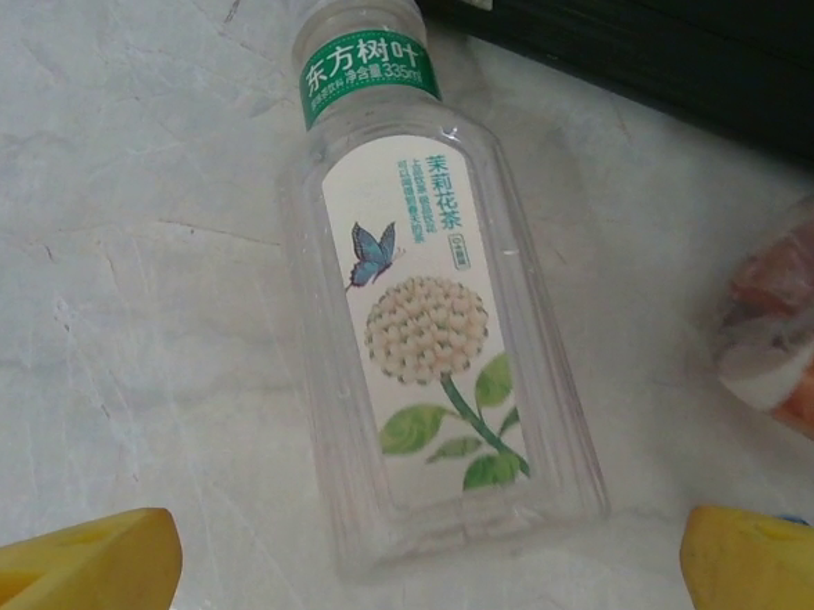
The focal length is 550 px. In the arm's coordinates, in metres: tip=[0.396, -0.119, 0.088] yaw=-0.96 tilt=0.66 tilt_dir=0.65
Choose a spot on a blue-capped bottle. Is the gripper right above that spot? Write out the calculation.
Blue-capped bottle: at (451, 439)
Going straight down, the gripper lands at: (429, 534)
Offset right in the picture ≈ 0.003 m
Offset up in the picture ≈ 0.017 m
Picture right, in the arm's axes = (cos(yaw), sin(yaw)) = (cos(-0.96), sin(-0.96)) = (0.574, -0.819)
Picture up, in the arm's axes = (-sin(yaw), cos(yaw)) = (0.819, 0.574)
Move = offset right × picture right + offset up × picture up = 0.003 × (0.574, -0.819) + 0.017 × (0.819, 0.574) = (0.016, 0.007) m
Target = tip + move = (0.396, -0.119) + (0.016, 0.007) = (0.412, -0.112) m
Distance to move = √(0.016² + 0.007²) = 0.017 m
Lined up (within 0.02 m)? 0.017 < 0.02, so yes
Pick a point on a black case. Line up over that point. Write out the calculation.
Black case: at (774, 75)
Going straight down, the gripper lands at: (429, 534)
Offset right in the picture ≈ 0.088 m
Offset up in the picture ≈ 0.107 m
Picture right, in the arm's axes = (cos(yaw), sin(yaw)) = (cos(-0.96), sin(-0.96)) = (0.574, -0.819)
Picture up, in the arm's axes = (-sin(yaw), cos(yaw)) = (0.819, 0.574)
Move = offset right × picture right + offset up × picture up = 0.088 × (0.574, -0.819) + 0.107 × (0.819, 0.574) = (0.138, -0.011) m
Target = tip + move = (0.396, -0.119) + (0.138, -0.011) = (0.534, -0.130) m
Distance to move = √(0.138² + (-0.011)²) = 0.138 m
Lined up before moving (within 0.02 m)? 0.138 ≥ 0.02, so no
